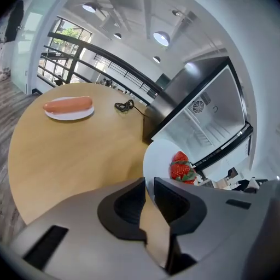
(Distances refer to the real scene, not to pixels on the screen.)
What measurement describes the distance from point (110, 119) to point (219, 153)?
608 millimetres

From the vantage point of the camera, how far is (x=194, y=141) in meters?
0.524

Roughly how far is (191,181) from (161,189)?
80 millimetres

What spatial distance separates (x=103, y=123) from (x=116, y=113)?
0.391 ft

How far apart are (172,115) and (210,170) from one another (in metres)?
0.443

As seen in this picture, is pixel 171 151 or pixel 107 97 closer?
pixel 171 151

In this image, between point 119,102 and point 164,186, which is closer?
point 164,186

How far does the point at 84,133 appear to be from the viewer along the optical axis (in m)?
0.225

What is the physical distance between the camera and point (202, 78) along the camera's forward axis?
18.5 cm

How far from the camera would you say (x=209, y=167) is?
40.4 cm

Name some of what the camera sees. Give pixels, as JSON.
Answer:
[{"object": "plate", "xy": [157, 155]}]

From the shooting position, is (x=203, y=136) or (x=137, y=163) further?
(x=203, y=136)

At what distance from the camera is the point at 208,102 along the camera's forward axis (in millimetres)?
389

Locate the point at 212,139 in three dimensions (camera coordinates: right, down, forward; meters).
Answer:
(0.454, -0.003, 0.409)

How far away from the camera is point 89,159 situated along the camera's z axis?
193mm

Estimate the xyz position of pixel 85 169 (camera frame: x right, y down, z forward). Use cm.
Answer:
(-13.0, 6.9, 17.3)

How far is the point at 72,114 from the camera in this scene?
0.222 metres

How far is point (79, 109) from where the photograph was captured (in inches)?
9.41
